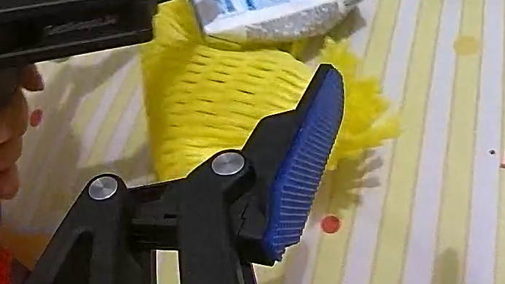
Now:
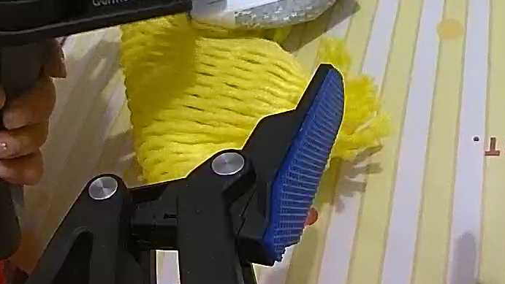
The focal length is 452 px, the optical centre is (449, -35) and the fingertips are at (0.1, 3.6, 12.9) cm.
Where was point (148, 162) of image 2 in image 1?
[162, 165]
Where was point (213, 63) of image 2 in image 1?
[225, 71]
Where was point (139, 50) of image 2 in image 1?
[157, 59]
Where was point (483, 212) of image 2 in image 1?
[499, 221]
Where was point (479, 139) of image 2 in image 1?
[495, 152]
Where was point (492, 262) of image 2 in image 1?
out of view
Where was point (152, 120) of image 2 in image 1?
[166, 124]
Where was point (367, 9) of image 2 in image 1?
[385, 25]
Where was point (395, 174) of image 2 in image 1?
[414, 186]
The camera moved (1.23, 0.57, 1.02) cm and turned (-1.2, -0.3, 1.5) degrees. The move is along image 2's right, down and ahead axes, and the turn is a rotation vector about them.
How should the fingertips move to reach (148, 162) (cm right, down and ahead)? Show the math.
Same point in image 1: (162, 165)
Lens distortion: too large to triangulate
Estimated depth ~ 15.4 cm
Right of the camera ~ -13.4 cm
Down from the camera ~ 8.8 cm
From the fingertips = (right, down, depth) - fingertips = (-13.4, 8.8, 15.4) - (0.1, 3.6, 12.9) = (-13.5, 5.2, 2.5) cm
Would closing now pinch that exact spot? no
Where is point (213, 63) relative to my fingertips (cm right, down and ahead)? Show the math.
Same point in image 1: (225, 71)
Lens distortion: too large to triangulate
Estimated depth ~ 18.8 cm
Right of the camera ~ -11.1 cm
Down from the camera ~ 4.6 cm
From the fingertips = (right, down, depth) - fingertips = (-11.1, 4.6, 18.8) - (0.1, 3.6, 12.9) = (-11.2, 1.0, 5.9) cm
Would closing now pinch that exact spot? no
